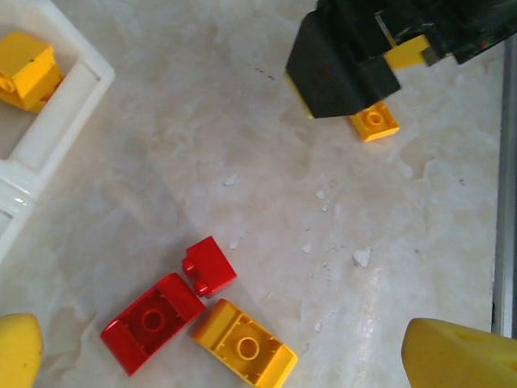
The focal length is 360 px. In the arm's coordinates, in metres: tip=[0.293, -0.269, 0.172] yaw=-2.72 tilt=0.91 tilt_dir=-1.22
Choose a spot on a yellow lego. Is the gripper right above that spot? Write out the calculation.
Yellow lego: at (236, 339)
Where the gripper would land: (198, 361)
Gap right in the image ≈ 0.023 m
Gap up in the image ≈ 0.012 m
Image right, in the arm's axes = (cos(yaw), sin(yaw)) = (cos(-2.72), sin(-2.72)) = (-0.912, -0.409)
Image up, in the arm's axes = (-sin(yaw), cos(yaw)) = (0.409, -0.912)
Move = gap right × image right + gap up × image up = 0.023 × (-0.912, -0.409) + 0.012 × (0.409, -0.912) = (-0.016, -0.020) m
Target = tip + move = (0.293, -0.269) + (-0.016, -0.020) = (0.277, -0.289) m
Length of the move = √((-0.016)² + (-0.020)²) = 0.026 m
Lined up (within 0.02 m)? 0.026 ≥ 0.02, so no
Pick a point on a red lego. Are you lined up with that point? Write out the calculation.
Red lego: at (168, 307)
Where the gripper would land: (198, 361)
Gap right in the image ≈ -0.021 m
Gap up in the image ≈ 0.030 m
Image right, in the arm's axes = (cos(yaw), sin(yaw)) = (cos(-2.72), sin(-2.72)) = (-0.912, -0.409)
Image up, in the arm's axes = (-sin(yaw), cos(yaw)) = (0.409, -0.912)
Move = gap right × image right + gap up × image up = -0.021 × (-0.912, -0.409) + 0.030 × (0.409, -0.912) = (0.031, -0.019) m
Target = tip + move = (0.293, -0.269) + (0.031, -0.019) = (0.324, -0.288) m
Length of the move = √(0.031² + (-0.019)²) = 0.036 m
Lined up (within 0.02 m)? 0.036 ≥ 0.02, so no
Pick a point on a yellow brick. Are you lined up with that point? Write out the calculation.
Yellow brick: at (376, 122)
Where the gripper would land: (198, 361)
Gap right in the image ≈ 0.148 m
Gap up in the image ≈ 0.190 m
Image right, in the arm's axes = (cos(yaw), sin(yaw)) = (cos(-2.72), sin(-2.72)) = (-0.912, -0.409)
Image up, in the arm's axes = (-sin(yaw), cos(yaw)) = (0.409, -0.912)
Move = gap right × image right + gap up × image up = 0.148 × (-0.912, -0.409) + 0.190 × (0.409, -0.912) = (-0.057, -0.234) m
Target = tip + move = (0.293, -0.269) + (-0.057, -0.234) = (0.236, -0.503) m
Length of the move = √((-0.057)² + (-0.234)²) = 0.241 m
Lined up (within 0.02 m)? 0.241 ≥ 0.02, so no
